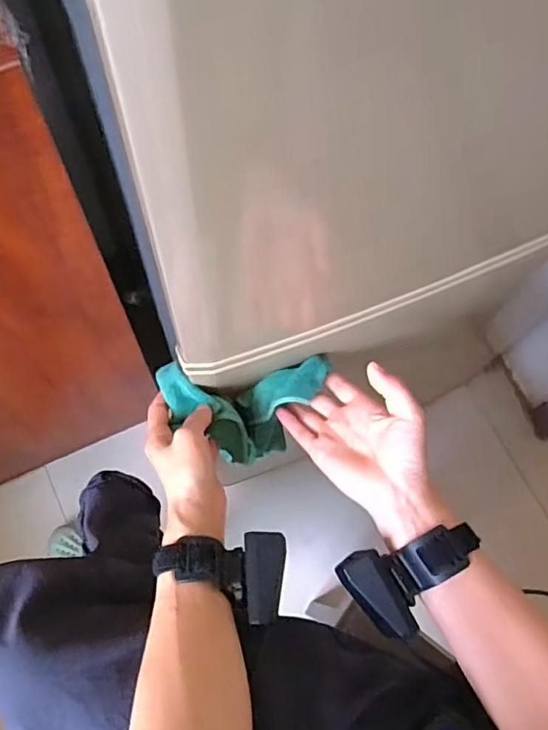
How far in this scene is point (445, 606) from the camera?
1.300 ft

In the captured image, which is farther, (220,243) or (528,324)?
(528,324)

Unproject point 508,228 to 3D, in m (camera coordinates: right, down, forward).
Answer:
(0.341, -0.190, 0.890)

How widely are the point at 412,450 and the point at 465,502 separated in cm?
73.6

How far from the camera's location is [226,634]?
0.355m

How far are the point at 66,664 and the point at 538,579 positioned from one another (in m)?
0.931

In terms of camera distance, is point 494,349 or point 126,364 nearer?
point 126,364

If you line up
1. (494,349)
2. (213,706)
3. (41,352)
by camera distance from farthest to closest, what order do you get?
(494,349)
(41,352)
(213,706)

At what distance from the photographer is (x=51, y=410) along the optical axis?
2.588ft

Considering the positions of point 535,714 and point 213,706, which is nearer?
point 213,706

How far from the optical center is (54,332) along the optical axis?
61.7 cm

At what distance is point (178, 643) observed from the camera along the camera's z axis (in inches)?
13.24

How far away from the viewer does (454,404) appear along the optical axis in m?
1.092

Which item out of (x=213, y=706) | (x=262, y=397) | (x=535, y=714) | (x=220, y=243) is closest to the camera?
(x=213, y=706)

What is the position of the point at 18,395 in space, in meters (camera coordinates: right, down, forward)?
(-0.345, 0.044, 0.713)

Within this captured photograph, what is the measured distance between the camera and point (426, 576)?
396 millimetres

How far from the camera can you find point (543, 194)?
0.829 m

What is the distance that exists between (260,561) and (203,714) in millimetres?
116

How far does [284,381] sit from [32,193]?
0.830 feet

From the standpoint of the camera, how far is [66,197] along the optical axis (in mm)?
461

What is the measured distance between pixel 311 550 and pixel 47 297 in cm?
60.8

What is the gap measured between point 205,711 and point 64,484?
82.8cm

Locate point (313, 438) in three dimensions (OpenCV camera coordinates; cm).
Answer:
(3.3, 6.8, 48.0)
